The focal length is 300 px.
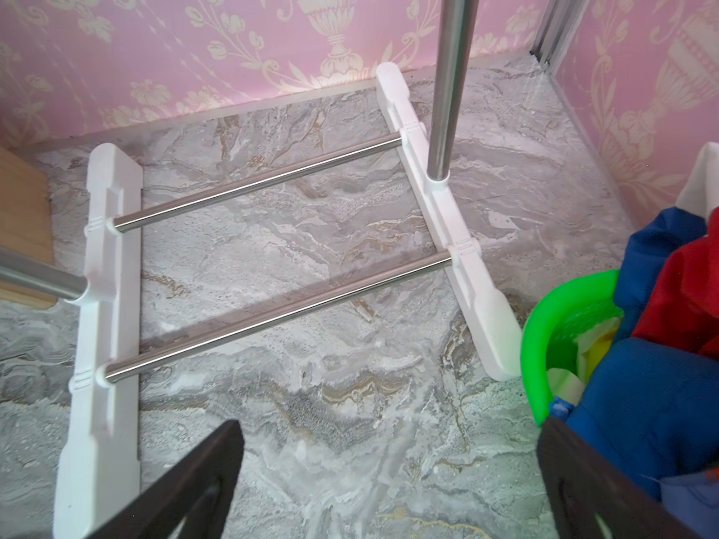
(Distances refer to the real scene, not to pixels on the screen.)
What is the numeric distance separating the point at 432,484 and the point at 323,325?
0.555 feet

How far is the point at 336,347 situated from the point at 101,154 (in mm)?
366

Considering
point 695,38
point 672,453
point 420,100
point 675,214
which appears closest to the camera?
point 672,453

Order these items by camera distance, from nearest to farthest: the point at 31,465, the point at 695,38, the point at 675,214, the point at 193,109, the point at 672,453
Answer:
the point at 672,453 → the point at 675,214 → the point at 695,38 → the point at 31,465 → the point at 193,109

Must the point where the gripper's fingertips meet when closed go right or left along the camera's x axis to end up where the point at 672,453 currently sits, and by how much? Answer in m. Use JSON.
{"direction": "right", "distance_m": 0.163}

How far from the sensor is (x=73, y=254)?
40.5 centimetres

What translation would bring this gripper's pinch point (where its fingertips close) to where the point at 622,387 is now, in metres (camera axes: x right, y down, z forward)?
(0.152, 0.019, 0.077)

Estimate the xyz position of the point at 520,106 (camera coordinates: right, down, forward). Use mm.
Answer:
(225, -211, 397)

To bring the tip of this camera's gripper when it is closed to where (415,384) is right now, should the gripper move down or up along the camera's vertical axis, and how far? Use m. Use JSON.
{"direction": "down", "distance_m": 0.055}

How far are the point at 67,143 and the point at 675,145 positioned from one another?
0.79m

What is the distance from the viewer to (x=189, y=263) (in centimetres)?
37.7

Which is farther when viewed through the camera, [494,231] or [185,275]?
[185,275]

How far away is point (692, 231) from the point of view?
0.590 ft

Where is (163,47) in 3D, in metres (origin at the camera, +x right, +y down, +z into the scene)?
(-0.249, -0.267, 0.409)

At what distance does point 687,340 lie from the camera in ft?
0.58

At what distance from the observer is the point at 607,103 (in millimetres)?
372

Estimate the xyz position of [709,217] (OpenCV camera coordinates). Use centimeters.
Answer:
(19.9, -2.7, 15.3)

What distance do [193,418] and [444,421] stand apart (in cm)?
24.3

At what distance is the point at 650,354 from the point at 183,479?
24.6cm

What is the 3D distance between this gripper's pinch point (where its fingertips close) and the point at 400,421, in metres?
0.21

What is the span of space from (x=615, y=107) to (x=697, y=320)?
322 millimetres

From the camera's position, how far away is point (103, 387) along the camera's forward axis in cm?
29.9

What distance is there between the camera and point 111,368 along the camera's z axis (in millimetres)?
302

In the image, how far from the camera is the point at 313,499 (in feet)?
0.90

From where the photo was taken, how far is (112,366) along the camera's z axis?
304 mm

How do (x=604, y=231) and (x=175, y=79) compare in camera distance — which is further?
(x=175, y=79)
